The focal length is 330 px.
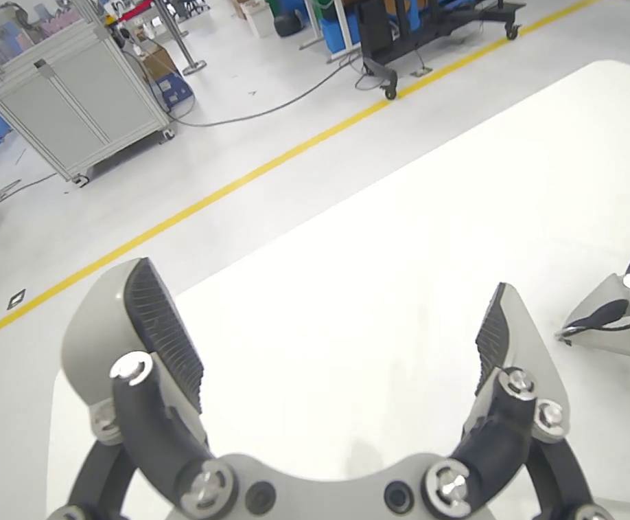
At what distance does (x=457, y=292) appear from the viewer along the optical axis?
0.335 metres

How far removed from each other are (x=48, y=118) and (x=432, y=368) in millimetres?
3143

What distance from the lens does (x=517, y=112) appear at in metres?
0.482

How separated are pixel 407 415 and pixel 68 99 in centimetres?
308.2

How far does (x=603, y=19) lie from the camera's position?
181.5cm

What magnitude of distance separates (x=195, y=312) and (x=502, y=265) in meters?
0.385

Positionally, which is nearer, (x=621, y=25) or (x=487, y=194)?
(x=487, y=194)

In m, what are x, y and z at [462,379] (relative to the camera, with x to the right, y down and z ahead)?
(0.133, 0.107, 0.281)

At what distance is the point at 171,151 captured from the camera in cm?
258.7

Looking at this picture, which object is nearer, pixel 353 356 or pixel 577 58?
pixel 353 356

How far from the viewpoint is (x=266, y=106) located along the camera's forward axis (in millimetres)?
2558

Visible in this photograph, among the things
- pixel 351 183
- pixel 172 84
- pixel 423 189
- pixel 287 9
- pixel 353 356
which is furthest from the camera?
pixel 287 9

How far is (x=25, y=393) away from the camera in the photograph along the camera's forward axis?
1.470 metres

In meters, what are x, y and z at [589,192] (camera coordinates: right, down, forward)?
(0.319, -0.079, 0.353)

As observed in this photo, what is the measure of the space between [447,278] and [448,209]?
0.107 metres

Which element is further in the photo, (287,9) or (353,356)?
(287,9)

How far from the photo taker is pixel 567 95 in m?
0.470

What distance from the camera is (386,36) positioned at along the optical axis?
203.5 cm

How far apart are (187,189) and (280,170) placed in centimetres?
64.2

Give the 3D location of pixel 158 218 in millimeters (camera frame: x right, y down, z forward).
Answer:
(-937, -250, 2027)

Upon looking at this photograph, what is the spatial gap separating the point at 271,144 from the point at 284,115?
362 millimetres

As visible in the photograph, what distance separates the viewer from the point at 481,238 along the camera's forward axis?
0.367m

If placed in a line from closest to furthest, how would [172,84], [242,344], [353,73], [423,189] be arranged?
[242,344] < [423,189] < [353,73] < [172,84]
